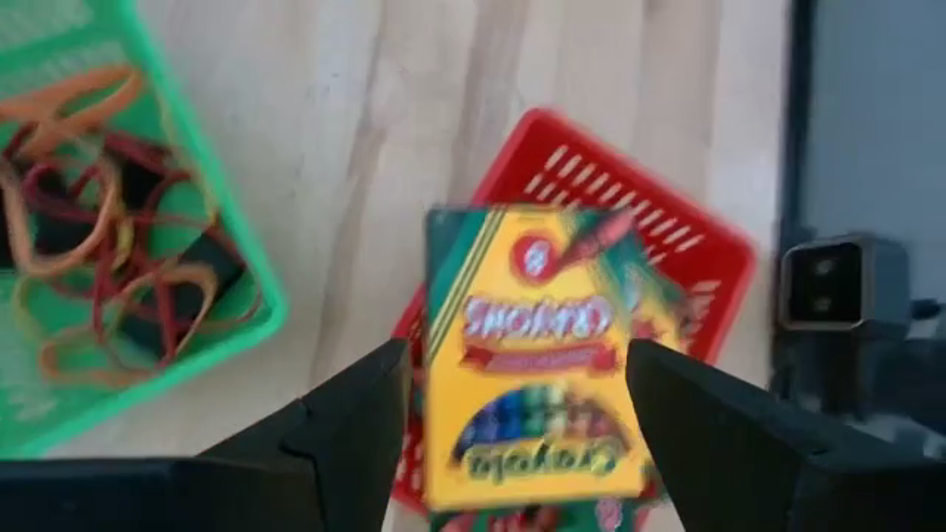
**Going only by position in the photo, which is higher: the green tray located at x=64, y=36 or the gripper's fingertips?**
the green tray located at x=64, y=36

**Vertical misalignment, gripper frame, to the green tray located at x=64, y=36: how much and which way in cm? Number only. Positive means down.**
-7.8

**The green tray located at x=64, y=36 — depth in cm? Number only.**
18.3

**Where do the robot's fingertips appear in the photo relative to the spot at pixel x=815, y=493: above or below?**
above

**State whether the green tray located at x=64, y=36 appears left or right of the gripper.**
left

